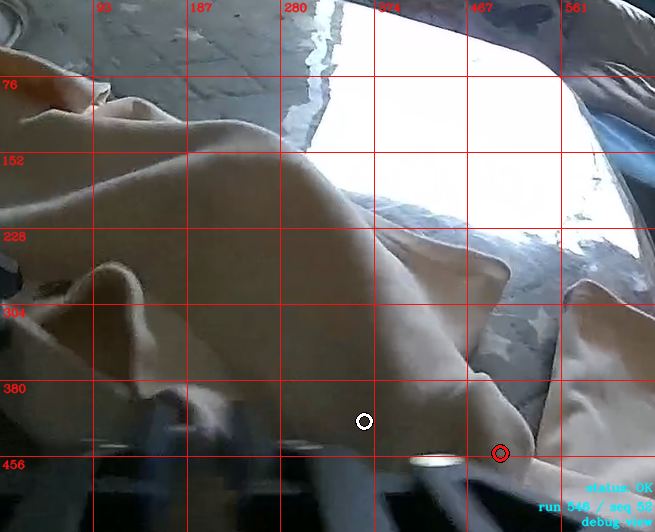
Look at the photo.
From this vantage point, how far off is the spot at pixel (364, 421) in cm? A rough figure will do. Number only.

16

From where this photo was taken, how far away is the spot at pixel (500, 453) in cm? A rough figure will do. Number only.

15

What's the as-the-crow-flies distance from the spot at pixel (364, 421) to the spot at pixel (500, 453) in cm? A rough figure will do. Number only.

4

